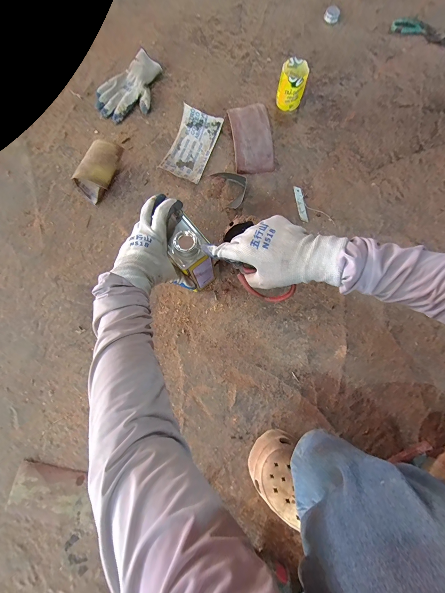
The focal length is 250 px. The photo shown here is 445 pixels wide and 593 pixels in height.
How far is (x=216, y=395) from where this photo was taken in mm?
526

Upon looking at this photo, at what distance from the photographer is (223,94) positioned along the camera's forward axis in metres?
0.670

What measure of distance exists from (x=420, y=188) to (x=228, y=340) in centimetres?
59.0

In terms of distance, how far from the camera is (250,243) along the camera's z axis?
310 millimetres

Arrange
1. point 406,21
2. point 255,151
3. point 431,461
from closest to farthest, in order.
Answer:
point 431,461
point 255,151
point 406,21

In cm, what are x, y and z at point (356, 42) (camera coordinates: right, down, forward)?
(37.4, -71.0, 70.9)

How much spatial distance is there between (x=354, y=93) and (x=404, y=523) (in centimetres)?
87.8

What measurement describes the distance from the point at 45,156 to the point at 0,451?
0.668m

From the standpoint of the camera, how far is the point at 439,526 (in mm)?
145

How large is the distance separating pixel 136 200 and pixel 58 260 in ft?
0.744

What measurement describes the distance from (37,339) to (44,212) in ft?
0.979

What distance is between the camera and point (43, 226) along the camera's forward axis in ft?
1.956

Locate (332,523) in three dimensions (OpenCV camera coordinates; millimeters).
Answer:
(78, 160, 179)

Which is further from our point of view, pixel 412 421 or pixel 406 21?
pixel 406 21

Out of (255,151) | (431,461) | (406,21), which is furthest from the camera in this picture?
(406,21)

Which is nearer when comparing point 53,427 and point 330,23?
point 53,427

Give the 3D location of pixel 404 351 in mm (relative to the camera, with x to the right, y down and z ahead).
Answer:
(386, 118, 538)

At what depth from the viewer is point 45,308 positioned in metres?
0.558

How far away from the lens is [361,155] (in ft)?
2.073

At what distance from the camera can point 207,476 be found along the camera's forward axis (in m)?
0.497

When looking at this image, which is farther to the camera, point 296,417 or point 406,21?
point 406,21

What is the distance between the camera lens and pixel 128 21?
2.352 ft

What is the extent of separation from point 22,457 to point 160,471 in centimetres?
50.3
